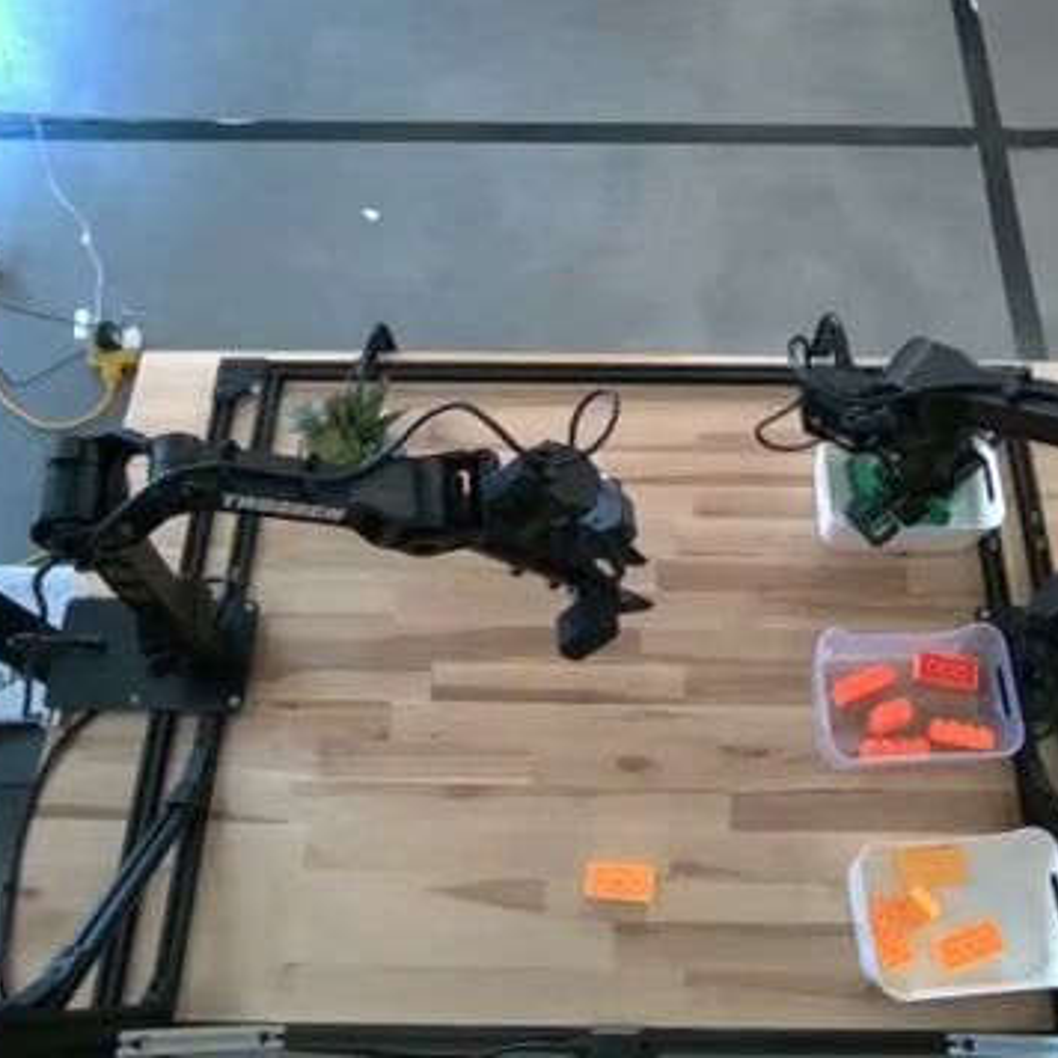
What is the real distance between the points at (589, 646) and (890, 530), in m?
0.34
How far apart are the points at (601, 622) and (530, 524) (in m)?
0.11
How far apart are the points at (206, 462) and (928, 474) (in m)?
0.63
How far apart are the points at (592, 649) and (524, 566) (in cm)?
9.4
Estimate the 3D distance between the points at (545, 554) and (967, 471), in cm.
44.8
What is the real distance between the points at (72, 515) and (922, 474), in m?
0.72
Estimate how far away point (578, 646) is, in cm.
81.9
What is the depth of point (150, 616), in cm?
87.4
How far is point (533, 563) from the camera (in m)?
0.83
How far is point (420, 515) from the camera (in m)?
0.74
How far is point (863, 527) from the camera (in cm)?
95.7
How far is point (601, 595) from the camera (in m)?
0.82
